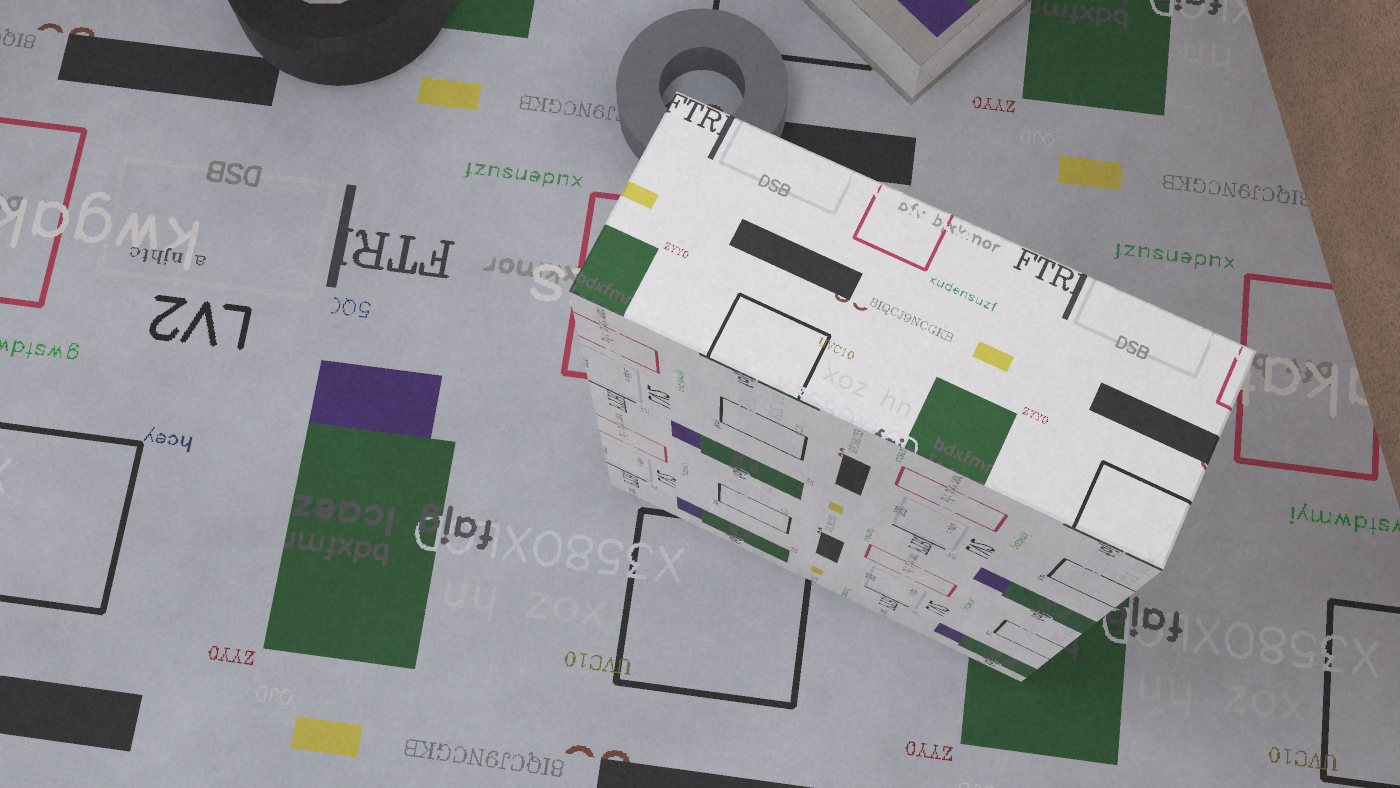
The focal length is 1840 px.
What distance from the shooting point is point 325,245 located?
685 mm

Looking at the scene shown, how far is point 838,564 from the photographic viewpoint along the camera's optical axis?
1.976ft

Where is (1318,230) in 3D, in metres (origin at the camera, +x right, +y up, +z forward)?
(0.229, 0.061, 0.682)

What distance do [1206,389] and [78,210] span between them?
0.435 metres

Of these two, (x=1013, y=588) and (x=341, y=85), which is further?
(x=341, y=85)

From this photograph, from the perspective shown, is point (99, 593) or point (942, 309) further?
point (99, 593)

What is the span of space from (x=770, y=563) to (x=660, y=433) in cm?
11.7

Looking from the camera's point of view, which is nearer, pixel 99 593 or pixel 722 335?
pixel 722 335

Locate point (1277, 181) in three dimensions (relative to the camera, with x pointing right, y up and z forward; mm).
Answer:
(217, 80, 690)

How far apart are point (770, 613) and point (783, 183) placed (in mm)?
223

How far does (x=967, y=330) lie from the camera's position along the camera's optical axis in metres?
0.454

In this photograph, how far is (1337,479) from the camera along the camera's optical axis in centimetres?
65.8

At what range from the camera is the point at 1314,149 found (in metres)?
0.672

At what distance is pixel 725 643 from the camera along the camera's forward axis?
2.109 feet

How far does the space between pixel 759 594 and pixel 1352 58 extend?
27.4cm

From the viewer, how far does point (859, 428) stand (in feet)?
1.473

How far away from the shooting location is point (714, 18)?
68.9 centimetres

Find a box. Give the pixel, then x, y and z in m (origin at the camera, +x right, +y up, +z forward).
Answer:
[890,392], at (0.047, 0.000, 0.450)
